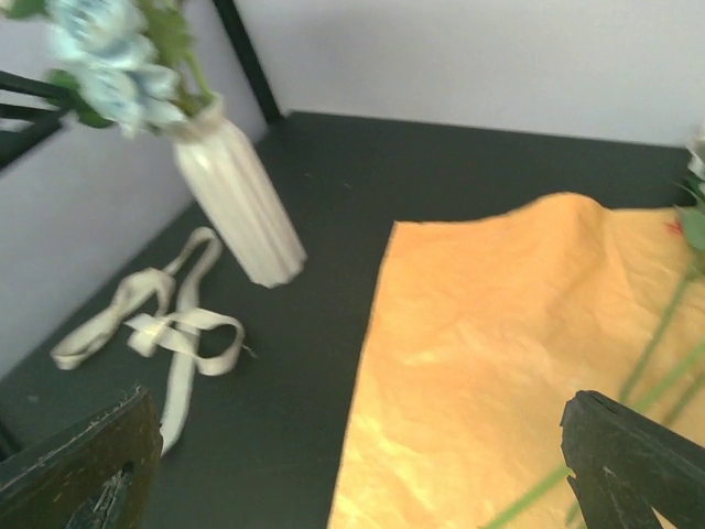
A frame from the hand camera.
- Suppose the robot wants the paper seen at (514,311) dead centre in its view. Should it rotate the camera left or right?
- right
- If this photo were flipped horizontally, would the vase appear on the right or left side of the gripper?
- right
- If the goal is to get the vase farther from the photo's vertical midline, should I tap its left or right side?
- right
